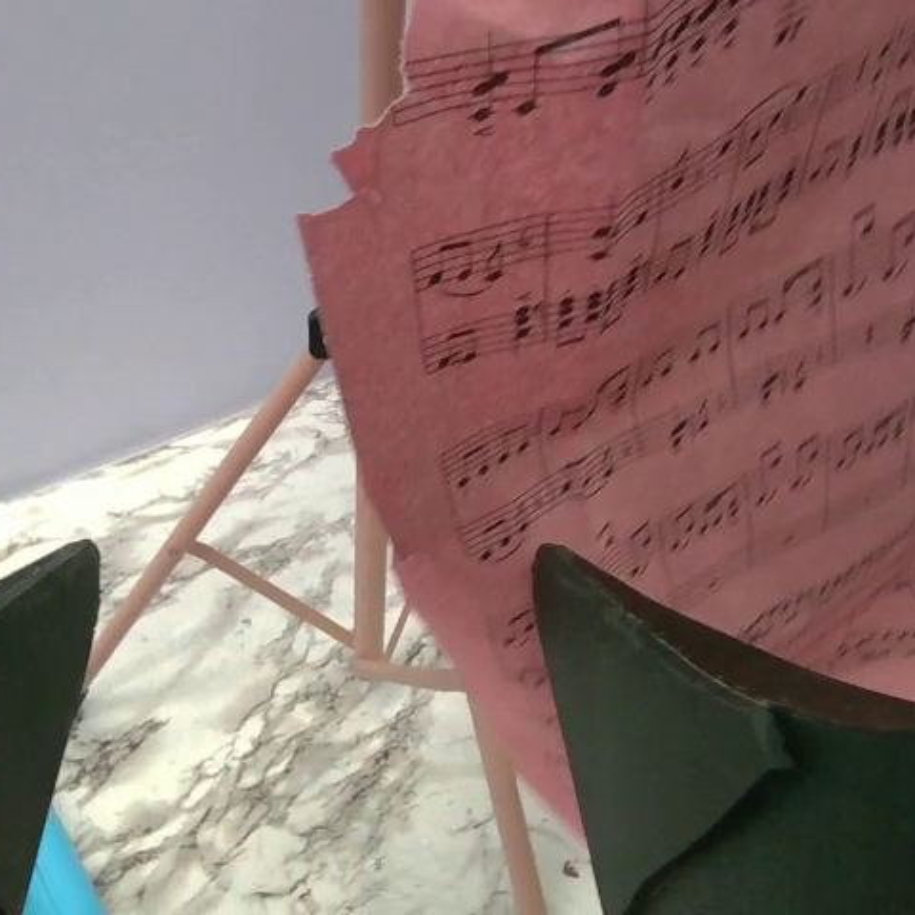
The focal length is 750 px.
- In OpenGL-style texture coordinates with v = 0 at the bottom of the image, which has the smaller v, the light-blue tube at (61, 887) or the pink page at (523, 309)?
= the light-blue tube
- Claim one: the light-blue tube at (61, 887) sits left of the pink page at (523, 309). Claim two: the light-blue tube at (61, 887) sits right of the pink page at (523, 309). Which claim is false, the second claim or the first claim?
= the second claim
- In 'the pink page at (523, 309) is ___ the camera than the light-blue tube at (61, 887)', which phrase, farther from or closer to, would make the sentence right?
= closer to
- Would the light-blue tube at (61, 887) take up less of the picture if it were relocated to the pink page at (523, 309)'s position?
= no
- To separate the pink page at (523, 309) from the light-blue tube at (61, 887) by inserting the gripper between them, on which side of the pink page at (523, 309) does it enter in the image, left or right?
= left
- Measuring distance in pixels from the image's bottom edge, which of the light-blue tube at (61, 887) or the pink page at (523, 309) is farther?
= the pink page
